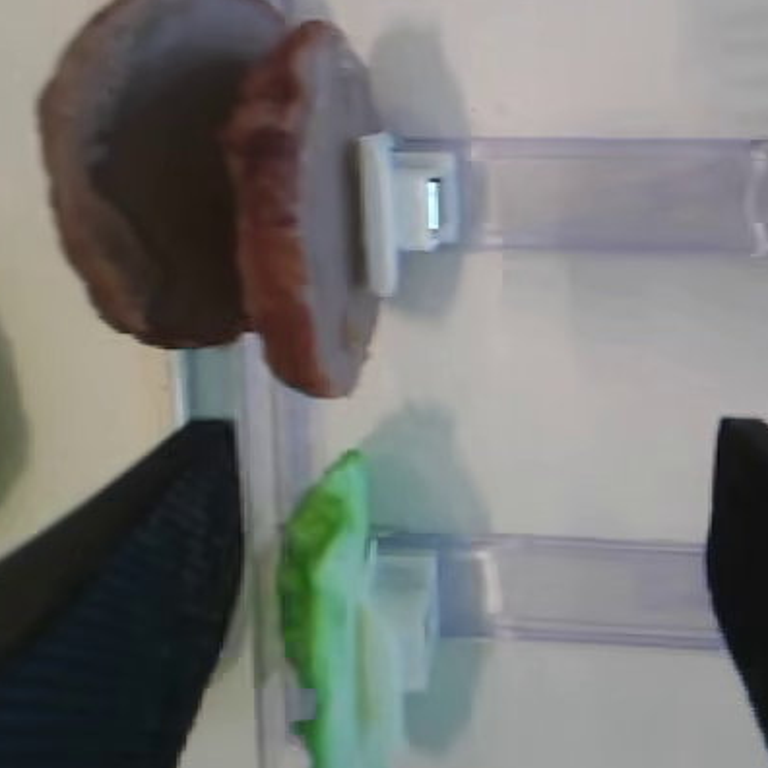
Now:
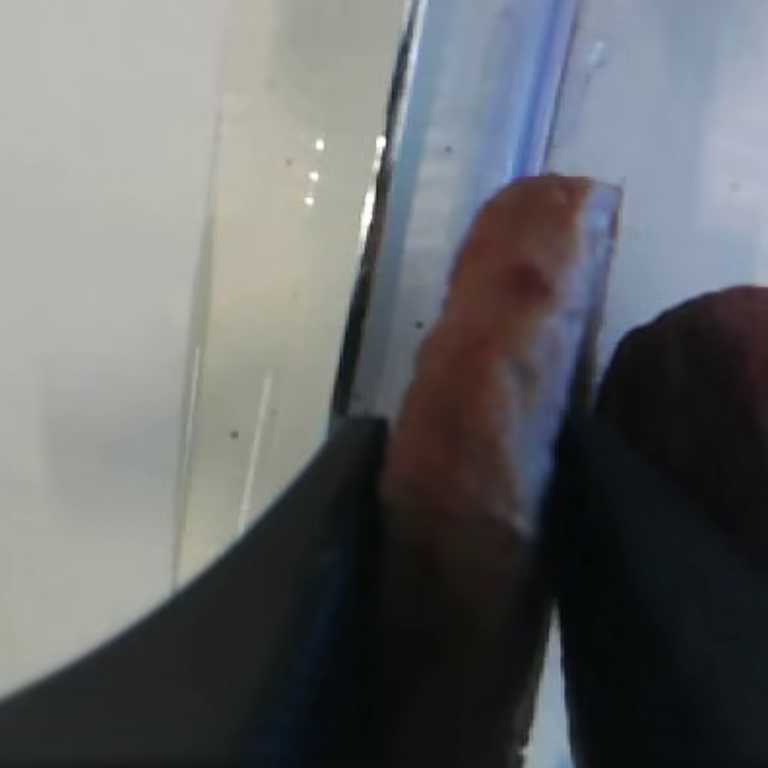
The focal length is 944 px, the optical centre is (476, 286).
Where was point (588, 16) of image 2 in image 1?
out of view
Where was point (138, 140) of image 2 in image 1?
[67, 32]
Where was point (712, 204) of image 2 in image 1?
[407, 10]
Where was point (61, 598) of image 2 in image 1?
[77, 306]
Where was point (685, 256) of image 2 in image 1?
[398, 48]
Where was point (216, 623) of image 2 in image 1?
on the gripper
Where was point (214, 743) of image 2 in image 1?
on the gripper
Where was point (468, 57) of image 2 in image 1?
out of view
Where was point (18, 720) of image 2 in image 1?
on the gripper
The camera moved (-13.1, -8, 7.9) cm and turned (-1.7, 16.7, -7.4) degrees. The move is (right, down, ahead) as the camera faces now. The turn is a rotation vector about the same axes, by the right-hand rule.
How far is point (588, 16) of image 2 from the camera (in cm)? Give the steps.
Match in image 1: out of view, so can't triangulate
Depth ≈ 16.6 cm
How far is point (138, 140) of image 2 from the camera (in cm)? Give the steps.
Match in image 1: (67, 32)
Lens distortion: small
Corrected for the turn = (67, 32) rotated by (1.7, -16.7, 7.4) degrees = (-276, -132)
Disparity in x = -276 - 138 = -414 px
Pixels from centre = -276 - 476 = -752 px
Depth = (focal length × move right - pixels from centre × move ahead) / disparity = (944 × (-13.1) - (-752) × 7.9) / (-414) = (-12366.4 - (-5940.8)) / (-414) = -6425.6 / (-414) = 15.5 cm
